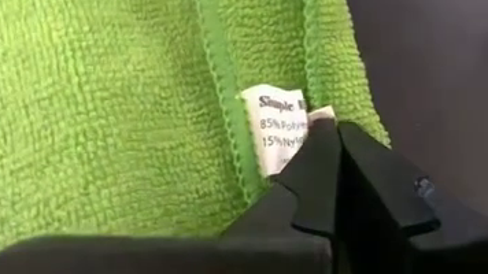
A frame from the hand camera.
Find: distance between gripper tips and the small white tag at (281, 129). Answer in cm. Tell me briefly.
The small white tag at (281, 129) sits 1.8 cm from the gripper's fingertips.
